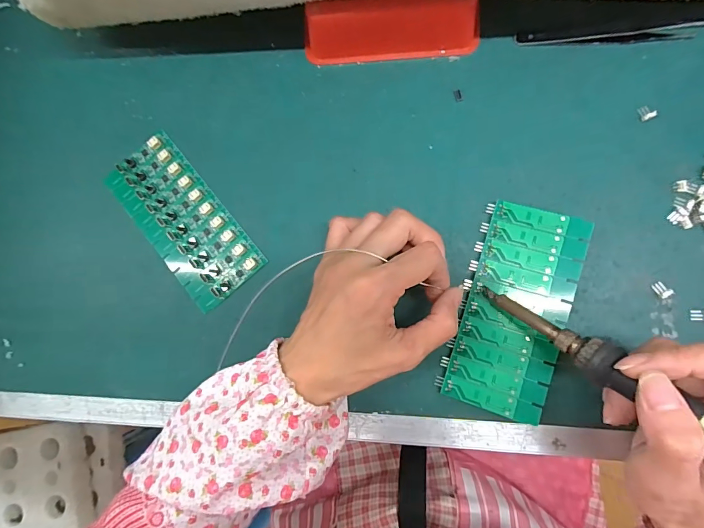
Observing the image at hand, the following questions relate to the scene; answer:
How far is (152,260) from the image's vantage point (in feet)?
0.979

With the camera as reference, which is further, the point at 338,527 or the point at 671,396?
the point at 338,527

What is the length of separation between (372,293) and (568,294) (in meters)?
0.140

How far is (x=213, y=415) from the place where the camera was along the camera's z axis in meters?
0.229

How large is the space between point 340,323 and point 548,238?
0.154 m

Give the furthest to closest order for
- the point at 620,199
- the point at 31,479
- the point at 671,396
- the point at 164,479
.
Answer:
the point at 31,479
the point at 620,199
the point at 164,479
the point at 671,396

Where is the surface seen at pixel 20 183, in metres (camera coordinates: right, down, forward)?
(-0.268, -0.065, 0.309)

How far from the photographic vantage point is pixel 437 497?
345 millimetres

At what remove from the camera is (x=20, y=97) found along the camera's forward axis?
32.2cm

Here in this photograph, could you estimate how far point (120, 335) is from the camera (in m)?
0.298

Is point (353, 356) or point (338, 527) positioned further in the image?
point (338, 527)

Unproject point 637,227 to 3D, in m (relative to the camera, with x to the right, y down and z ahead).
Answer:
(0.196, -0.025, 0.263)

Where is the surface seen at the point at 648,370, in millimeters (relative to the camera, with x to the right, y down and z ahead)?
(138, 50, 178)

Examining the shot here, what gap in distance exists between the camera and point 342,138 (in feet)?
0.954

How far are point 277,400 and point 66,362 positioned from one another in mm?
197

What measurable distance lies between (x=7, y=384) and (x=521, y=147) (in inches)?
17.06

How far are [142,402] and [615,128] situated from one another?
1.301 ft

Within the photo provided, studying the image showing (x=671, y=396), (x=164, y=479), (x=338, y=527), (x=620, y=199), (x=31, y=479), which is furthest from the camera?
(x=31, y=479)

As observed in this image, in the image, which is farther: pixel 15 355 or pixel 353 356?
pixel 15 355

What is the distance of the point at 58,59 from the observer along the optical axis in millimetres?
318

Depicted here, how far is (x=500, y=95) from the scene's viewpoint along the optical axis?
27.8cm

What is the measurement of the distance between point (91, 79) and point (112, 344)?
0.216 metres

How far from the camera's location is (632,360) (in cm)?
18.4
